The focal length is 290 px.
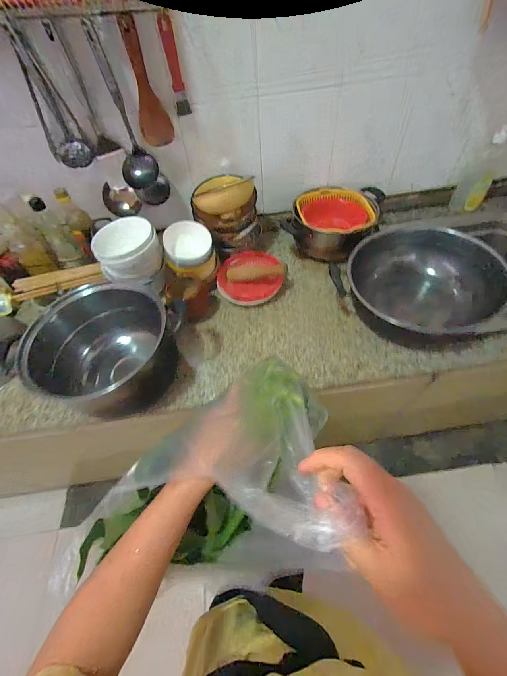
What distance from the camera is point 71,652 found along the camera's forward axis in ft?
0.80

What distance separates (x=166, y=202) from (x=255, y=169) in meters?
0.28

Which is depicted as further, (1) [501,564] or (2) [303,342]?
(1) [501,564]

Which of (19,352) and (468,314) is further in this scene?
(468,314)

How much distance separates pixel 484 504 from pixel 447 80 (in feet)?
5.78

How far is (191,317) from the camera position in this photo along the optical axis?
764 millimetres

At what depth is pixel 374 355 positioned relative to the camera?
2.215 ft

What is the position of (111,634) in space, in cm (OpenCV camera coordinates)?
(-12.8, 26.8, 26.0)

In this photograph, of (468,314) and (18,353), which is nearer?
(18,353)

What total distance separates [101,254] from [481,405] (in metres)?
1.92

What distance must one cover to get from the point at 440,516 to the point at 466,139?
1.74 metres

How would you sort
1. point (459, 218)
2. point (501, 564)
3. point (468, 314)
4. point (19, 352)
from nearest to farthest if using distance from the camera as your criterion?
point (19, 352), point (468, 314), point (459, 218), point (501, 564)

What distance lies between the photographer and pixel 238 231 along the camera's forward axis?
2.600 feet

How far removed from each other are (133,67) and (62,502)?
87.4 centimetres

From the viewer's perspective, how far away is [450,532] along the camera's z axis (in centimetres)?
148.9

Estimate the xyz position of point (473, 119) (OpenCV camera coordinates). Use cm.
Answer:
(63.6, -63.1, 83.2)

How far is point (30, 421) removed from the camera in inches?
25.83

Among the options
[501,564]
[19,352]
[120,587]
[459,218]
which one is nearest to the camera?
[120,587]

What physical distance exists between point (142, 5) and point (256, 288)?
610 millimetres

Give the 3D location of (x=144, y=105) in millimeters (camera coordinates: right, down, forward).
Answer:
(-249, -530, 658)

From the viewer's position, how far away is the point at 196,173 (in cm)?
80.4

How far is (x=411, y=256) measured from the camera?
0.74 m

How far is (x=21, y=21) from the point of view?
532 mm
